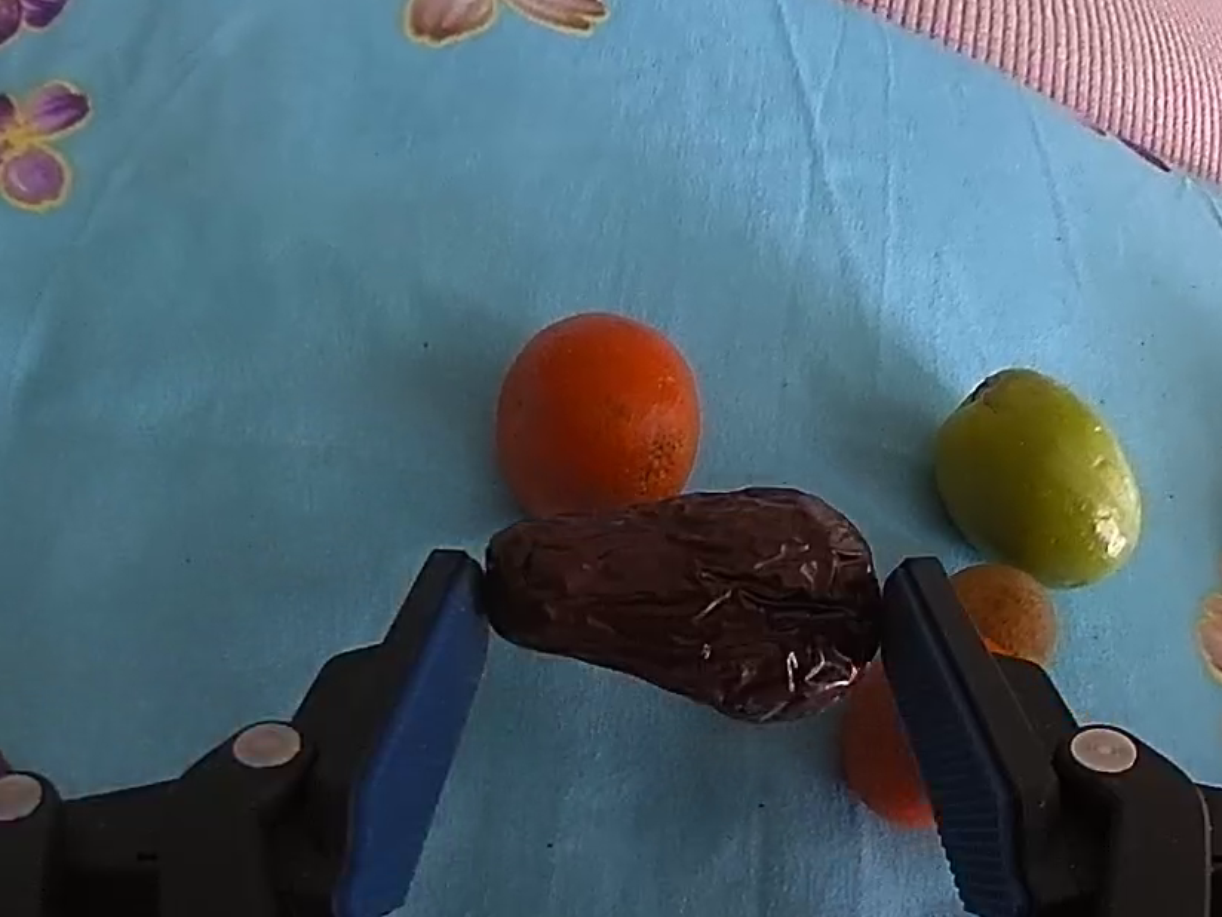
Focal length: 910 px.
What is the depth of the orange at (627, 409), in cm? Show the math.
Actual size: about 3.6 cm
Opposite edges: (494, 420), (700, 403)
Size in the image = sqrt((700 - 494)^2 + (420 - 403)^2) = 207 px
Distance from the camera = focal length * actual size / size in the image = 910 * 3.6 / 207 = 15.8 cm
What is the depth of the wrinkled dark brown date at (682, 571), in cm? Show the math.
Actual size: about 2.8 cm
Opposite edges: (682, 493), (682, 698)
Size in the image = 698 - 493 = 205 px
Distance from the camera = focal length * actual size / size in the image = 910 * 2.8 / 205 = 12.4 cm
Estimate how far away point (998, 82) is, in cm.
30.9
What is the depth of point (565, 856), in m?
0.128
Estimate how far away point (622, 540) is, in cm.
11.9
